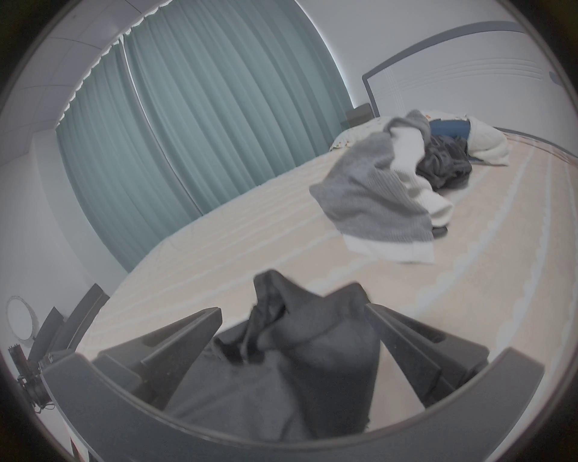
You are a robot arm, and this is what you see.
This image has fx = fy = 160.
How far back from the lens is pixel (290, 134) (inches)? 47.3in
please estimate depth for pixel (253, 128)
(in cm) 112.6cm
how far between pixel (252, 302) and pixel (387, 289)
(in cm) 15.7cm
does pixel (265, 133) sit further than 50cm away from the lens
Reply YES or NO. YES
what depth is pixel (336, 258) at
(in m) 0.194m
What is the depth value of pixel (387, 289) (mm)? 128mm
